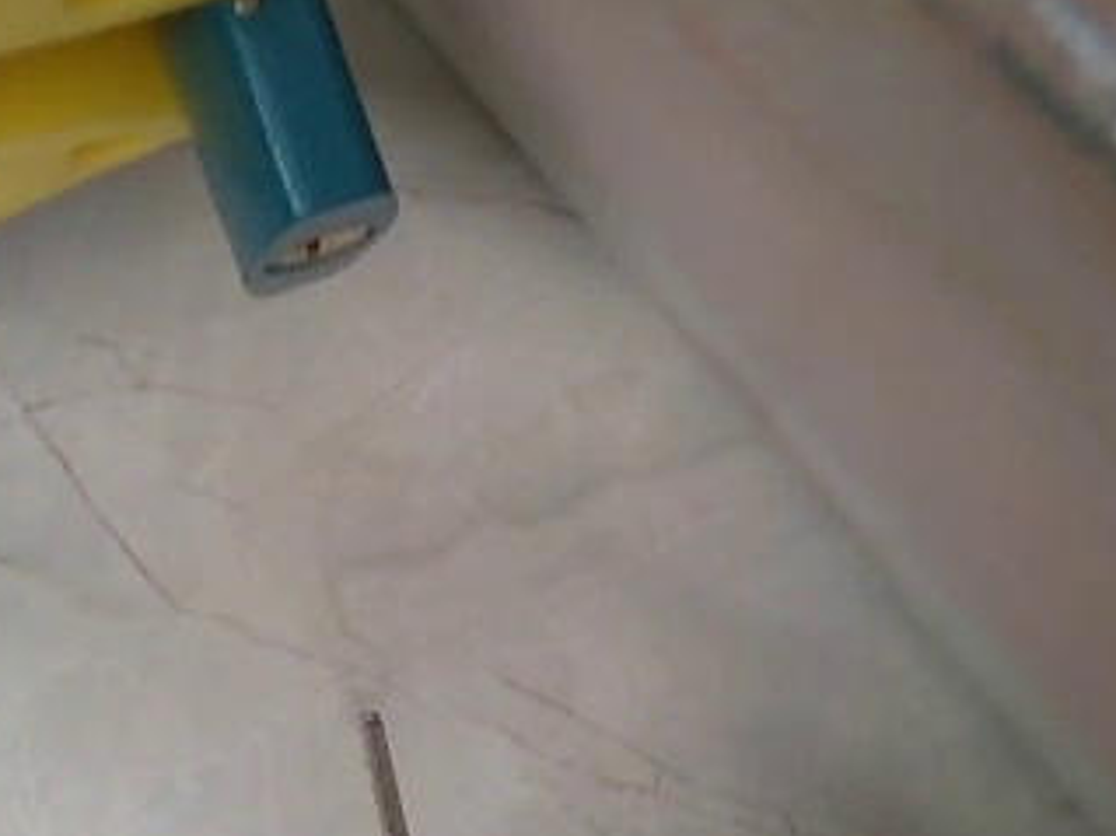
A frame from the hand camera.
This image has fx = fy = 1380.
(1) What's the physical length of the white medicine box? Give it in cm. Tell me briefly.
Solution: I can't spot any white medicine box.
(2) Is a padlock visible?
Solution: yes
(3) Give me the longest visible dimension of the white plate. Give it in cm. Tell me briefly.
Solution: I can't spot any white plate.
